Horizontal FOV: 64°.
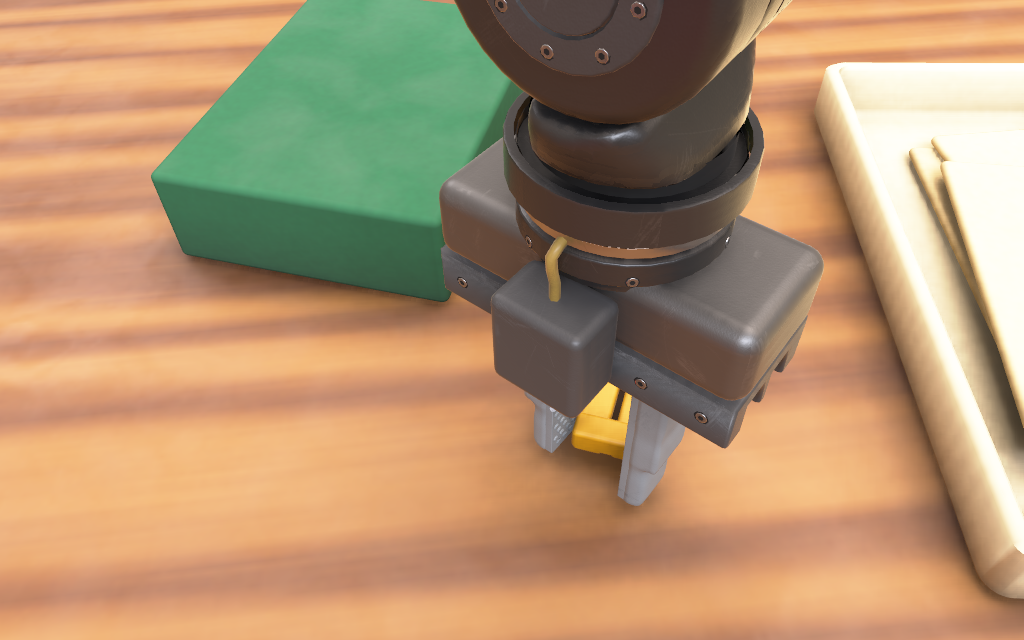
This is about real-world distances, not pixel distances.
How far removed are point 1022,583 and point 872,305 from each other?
0.499 feet

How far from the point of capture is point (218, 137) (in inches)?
16.47

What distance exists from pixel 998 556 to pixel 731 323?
0.540 ft

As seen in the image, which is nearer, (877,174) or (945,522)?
(945,522)

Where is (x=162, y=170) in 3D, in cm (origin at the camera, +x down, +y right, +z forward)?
(-7.3, -17.0, 40.1)

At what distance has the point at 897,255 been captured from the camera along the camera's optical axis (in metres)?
0.383

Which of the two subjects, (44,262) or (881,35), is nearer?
(44,262)

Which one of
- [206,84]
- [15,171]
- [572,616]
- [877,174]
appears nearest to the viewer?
[572,616]

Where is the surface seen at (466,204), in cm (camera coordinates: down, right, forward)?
(-3.5, -1.4, 25.2)

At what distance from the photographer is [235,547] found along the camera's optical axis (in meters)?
0.326

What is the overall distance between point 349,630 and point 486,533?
63 mm

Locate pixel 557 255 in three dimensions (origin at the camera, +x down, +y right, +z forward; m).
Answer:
(-0.017, 0.012, 0.217)

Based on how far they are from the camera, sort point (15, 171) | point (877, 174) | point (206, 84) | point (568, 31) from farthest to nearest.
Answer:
point (206, 84)
point (15, 171)
point (877, 174)
point (568, 31)

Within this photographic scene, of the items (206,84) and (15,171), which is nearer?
(15,171)

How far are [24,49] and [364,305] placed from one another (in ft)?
1.235

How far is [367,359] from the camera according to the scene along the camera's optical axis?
0.389m

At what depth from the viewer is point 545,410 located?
1.062 feet

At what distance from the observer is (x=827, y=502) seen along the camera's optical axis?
0.334 metres

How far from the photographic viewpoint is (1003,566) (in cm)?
29.3

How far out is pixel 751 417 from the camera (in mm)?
363

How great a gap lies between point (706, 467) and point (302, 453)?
0.172 metres

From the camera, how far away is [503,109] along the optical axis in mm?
448

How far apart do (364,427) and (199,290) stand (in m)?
0.129
